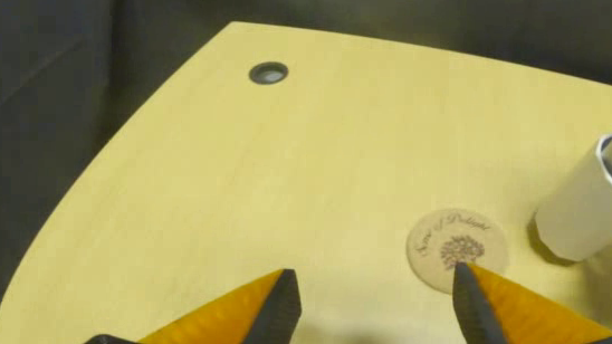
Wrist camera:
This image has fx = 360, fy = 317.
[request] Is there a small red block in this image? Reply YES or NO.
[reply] NO
